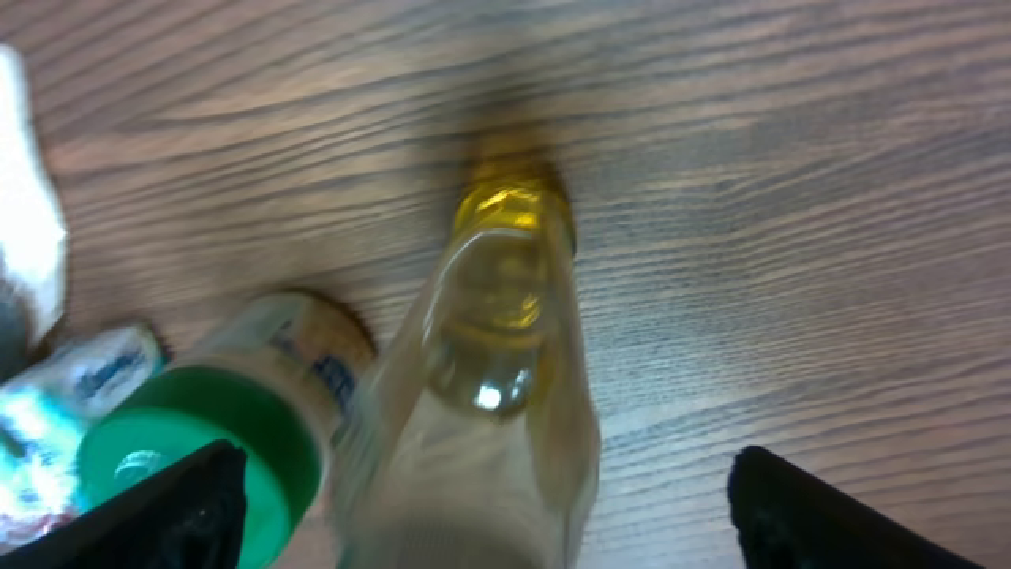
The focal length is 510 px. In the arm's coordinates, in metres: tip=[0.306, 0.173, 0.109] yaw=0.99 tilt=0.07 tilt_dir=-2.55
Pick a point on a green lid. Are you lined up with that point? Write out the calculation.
Green lid: pixel (198, 405)
Spot straight below the gripper: (522, 259)
Offset right in the image: about -0.087 m
Offset up in the image: about -0.017 m
Image right, in the arm's axes = (cos(yaw), sin(yaw)) = (cos(0.99), sin(0.99)) = (0.549, 0.836)
Image up, in the arm's axes = (-sin(yaw), cos(yaw)) = (-0.836, 0.549)
Move = offset right * image right + offset up * image up = -0.087 * (0.549, 0.836) + (-0.017) * (-0.836, 0.549) = (-0.034, -0.082) m
Target = tip + move = (0.306, 0.173) + (-0.034, -0.082) = (0.272, 0.091) m
Distance to move = sqrt((-0.034)^2 + (-0.082)^2) = 0.089 m
Lined up (within 0.02 m)? 0.089 >= 0.02, so no
